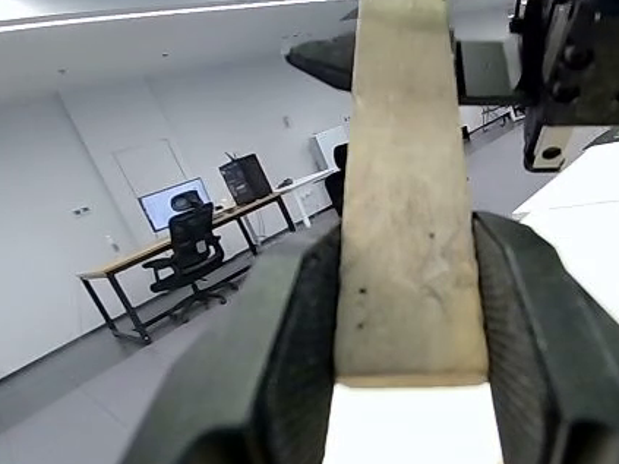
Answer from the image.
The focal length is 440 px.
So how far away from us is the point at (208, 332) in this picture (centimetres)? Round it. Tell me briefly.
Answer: The point at (208, 332) sits 7 cm from the camera.
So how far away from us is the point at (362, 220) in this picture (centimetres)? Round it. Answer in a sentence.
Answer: The distance between the lens and the point at (362, 220) is 10 cm.
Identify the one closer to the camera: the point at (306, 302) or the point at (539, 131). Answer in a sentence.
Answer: Depth-wise, of the point at (306, 302) and the point at (539, 131), the nearer is the point at (306, 302).
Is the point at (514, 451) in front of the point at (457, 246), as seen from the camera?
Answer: Yes.
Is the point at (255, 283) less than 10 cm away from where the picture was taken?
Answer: Yes.
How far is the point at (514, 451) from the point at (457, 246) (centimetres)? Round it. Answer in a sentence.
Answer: In the real scene, the point at (514, 451) and the point at (457, 246) are separated by 4 cm, point to point.
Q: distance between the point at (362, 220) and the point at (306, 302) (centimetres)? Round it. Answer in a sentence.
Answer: The estimated distance from the point at (306, 302) to the point at (362, 220) is 3 cm.
